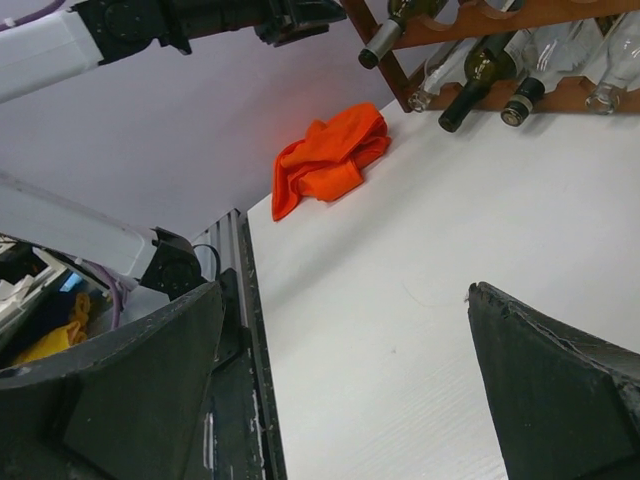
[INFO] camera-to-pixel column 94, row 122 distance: 766 millimetres
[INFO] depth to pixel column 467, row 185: 517 millimetres
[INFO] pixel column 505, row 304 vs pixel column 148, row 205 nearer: pixel column 505, row 304
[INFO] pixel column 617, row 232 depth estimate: 356 millimetres
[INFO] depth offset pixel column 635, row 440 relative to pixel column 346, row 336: -413 millimetres
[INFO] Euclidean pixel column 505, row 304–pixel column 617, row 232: 321 millimetres
